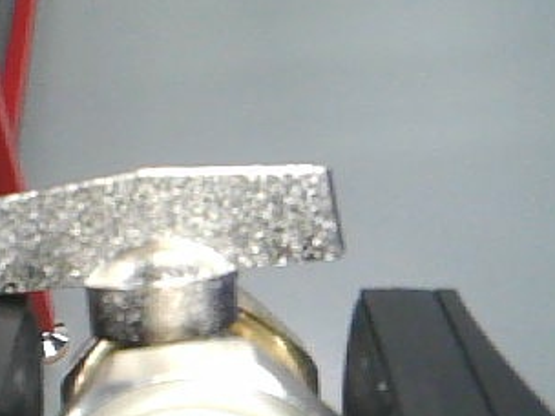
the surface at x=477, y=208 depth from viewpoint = 71.8 in
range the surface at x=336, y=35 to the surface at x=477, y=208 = 25.1 in
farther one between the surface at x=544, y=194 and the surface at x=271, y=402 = the surface at x=544, y=194
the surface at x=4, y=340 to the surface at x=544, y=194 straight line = 71.7 in
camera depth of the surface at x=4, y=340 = 4.2 in
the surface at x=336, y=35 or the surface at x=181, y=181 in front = the surface at x=181, y=181
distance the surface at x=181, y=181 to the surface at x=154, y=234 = 0.3 in
